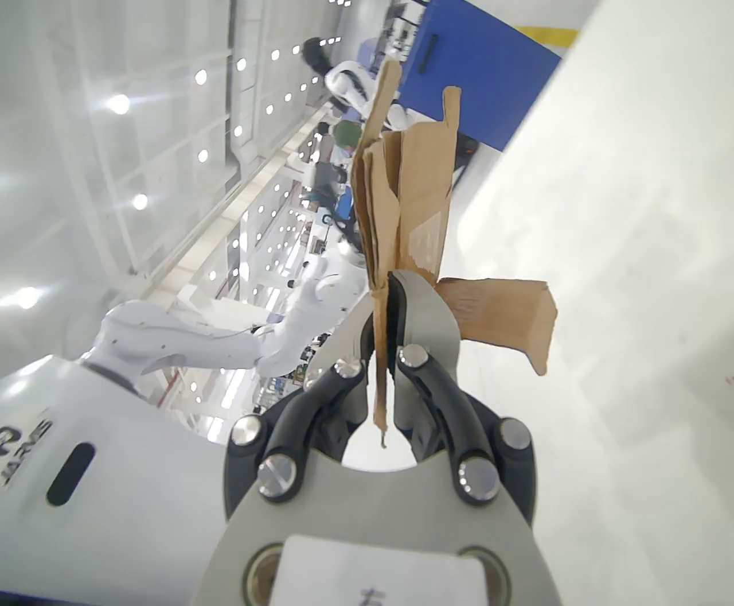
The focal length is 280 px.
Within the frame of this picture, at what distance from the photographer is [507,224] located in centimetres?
42.7

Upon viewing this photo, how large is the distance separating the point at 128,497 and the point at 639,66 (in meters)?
0.773

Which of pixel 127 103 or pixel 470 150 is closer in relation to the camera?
pixel 470 150

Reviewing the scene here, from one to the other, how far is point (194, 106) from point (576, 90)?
5588mm

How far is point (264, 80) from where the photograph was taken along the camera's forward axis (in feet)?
17.198

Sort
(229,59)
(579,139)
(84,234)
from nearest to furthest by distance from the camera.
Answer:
(579,139) → (84,234) → (229,59)

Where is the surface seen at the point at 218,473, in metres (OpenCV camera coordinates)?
(-0.240, 0.290, 0.405)

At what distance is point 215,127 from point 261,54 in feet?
5.497

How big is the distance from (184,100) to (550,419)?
5.667 meters

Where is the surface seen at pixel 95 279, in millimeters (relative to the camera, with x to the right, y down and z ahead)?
(-3789, -101, 3480)

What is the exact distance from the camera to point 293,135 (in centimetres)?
625.3

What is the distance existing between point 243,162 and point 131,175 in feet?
7.489

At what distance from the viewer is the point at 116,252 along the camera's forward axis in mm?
3755

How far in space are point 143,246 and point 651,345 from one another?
556.9 centimetres

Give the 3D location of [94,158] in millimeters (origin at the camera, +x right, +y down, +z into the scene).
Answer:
(-3437, -1572, 3094)

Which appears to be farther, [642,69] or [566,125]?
[566,125]

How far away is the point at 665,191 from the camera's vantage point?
0.224 m

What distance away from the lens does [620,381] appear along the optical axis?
0.712ft

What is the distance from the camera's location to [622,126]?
281 millimetres

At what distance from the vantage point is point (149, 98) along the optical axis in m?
3.484

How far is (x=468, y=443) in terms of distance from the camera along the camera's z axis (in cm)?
6.3

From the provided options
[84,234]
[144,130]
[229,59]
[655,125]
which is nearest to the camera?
[655,125]

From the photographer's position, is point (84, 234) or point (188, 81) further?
point (188, 81)
